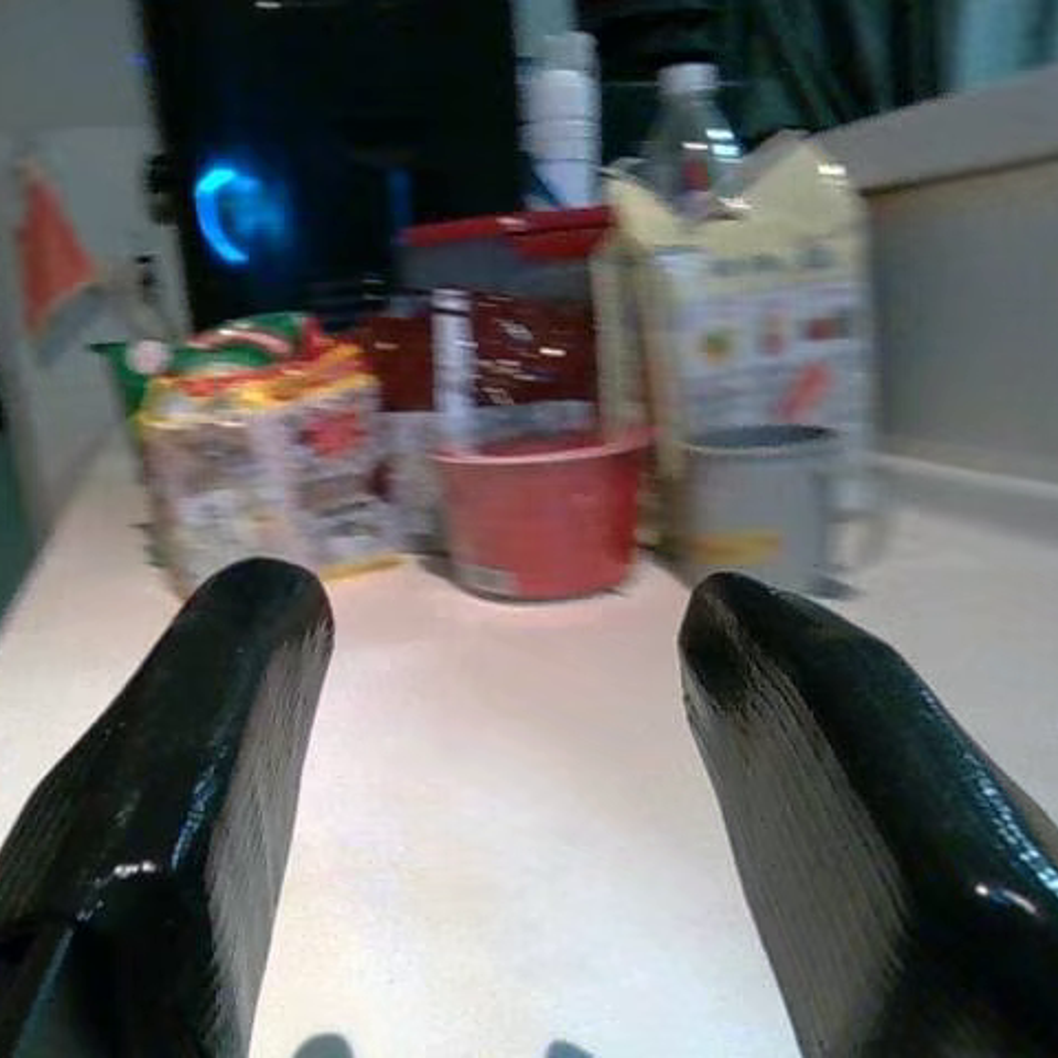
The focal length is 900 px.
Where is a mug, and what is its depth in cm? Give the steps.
Position in the image: (730, 530)
Opposite edges: (686, 504), (835, 510)
Span in pixels = √((835 - 686)² + (510 - 504)²) = 149 px
Real span ≈ 7.2 cm
Distance = focal length × real span / span in pixels = 900 × 7.2 / 149 = 43.5 cm
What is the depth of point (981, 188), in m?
0.48
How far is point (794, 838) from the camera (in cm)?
7.6
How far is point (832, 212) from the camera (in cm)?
53.4
